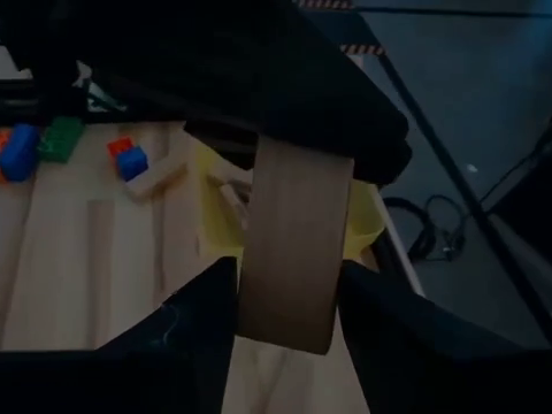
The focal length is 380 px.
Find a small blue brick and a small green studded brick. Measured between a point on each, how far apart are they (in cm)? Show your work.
Small blue brick: at (131, 160), depth: about 44.1 cm
Small green studded brick: at (62, 133), depth: about 46.8 cm
Difference across the image: about 10.3 cm
Depth difference = 46.8 - 44.1 = 2.7 cm
Straight-line distance = sqrt(difference across the image^2 + depth difference^2) = sqrt(10.3^2 + 2.7^2) = 10.6 cm
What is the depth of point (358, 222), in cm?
43.4
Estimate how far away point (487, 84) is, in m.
2.347
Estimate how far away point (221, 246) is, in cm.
41.4
